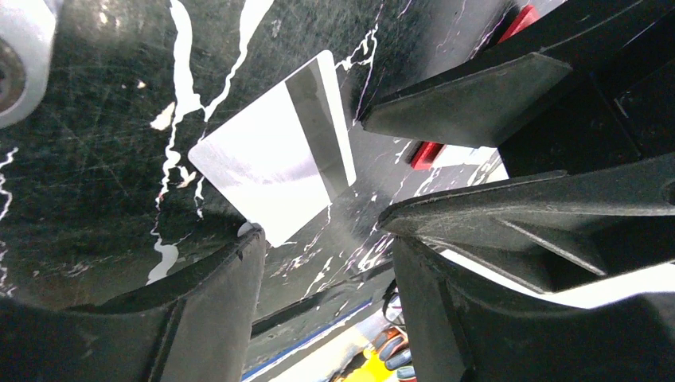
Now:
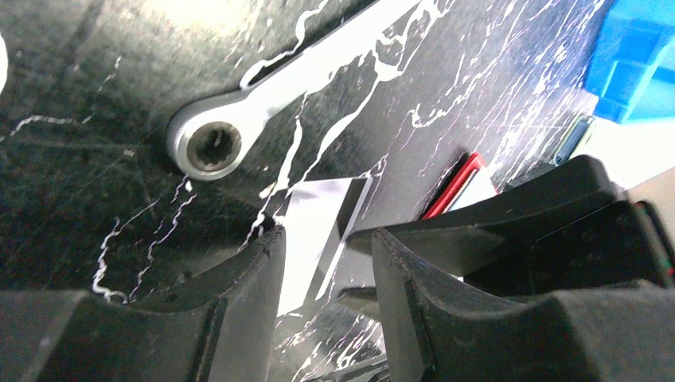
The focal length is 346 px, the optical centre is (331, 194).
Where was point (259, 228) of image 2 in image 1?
[179, 168]
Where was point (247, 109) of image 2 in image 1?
out of view
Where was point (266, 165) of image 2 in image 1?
[138, 80]
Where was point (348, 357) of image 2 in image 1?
[371, 260]
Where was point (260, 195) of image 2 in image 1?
[154, 126]
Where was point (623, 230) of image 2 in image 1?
out of view
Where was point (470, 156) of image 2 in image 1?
[521, 11]
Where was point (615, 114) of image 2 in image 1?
out of view
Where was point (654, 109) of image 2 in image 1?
out of view
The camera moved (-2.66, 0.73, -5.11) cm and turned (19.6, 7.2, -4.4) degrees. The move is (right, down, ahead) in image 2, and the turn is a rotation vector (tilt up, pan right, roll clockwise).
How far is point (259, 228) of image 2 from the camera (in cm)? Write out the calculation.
Match in image 1: (179, 168)
Lens distortion: small
Without the rotation = (179, 168) rotated by (-19.6, -7.2, 4.4) degrees = (116, 276)
Shift in x = 116 - 259 = -143 px
Pixels from centre = 116 - 331 = -215 px
Depth = (focal length * move right - pixels from centre * move ahead) / shift = (346 * (-2.66) - (-215) * (-5.11)) / (-143) = (-920.36 - 1098.65) / (-143) = -2019.01 / (-143) = 14.1 cm
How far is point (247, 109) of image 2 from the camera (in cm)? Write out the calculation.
Match in image 1: out of view, so can't triangulate
Estimated depth ~ 9.7 cm
